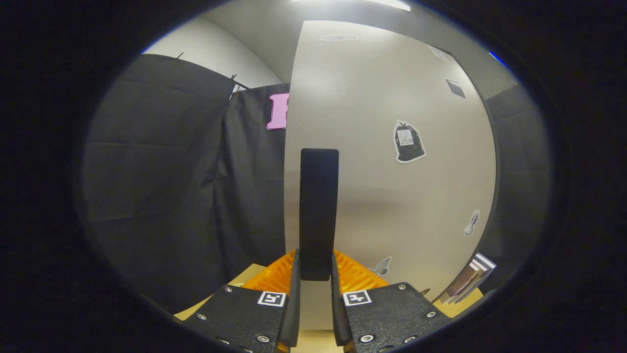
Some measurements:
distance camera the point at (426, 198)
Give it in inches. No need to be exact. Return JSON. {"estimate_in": 7}
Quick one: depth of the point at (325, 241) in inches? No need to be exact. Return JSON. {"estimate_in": 5}
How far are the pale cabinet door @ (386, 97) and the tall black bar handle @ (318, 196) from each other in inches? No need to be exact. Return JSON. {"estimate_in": 6}
